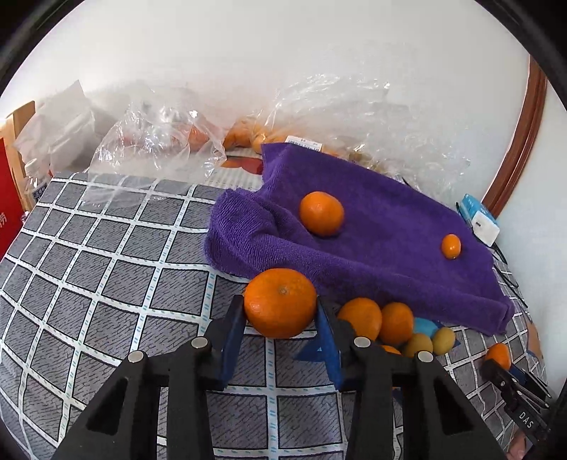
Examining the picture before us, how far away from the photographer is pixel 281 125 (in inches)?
12.58

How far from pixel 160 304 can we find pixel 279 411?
9.8 cm

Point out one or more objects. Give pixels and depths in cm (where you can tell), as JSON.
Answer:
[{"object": "plain white wall", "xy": [284, 71], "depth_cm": 30.7}, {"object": "white label", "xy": [304, 143]}, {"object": "grey checked cloth", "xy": [106, 265], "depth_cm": 12.9}]

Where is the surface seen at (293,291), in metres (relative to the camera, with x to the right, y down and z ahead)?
(0.007, 0.023, 0.106)

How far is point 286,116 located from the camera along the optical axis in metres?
0.319

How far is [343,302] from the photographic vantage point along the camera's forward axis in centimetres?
14.9

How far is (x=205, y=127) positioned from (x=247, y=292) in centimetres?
21.6

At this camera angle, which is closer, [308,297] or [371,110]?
[308,297]

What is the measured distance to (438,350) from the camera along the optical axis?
0.134m

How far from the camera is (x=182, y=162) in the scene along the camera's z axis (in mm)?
215

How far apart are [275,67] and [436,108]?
1.173 ft

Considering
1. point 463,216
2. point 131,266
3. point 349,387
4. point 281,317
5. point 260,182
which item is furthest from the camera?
point 463,216

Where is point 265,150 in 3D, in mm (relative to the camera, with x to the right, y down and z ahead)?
(-20, -130, 277)

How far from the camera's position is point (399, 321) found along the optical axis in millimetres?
130

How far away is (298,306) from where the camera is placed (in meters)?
0.103

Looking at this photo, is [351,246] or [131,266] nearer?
[131,266]

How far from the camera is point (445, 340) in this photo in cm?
13.3

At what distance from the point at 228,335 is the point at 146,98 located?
0.345 meters
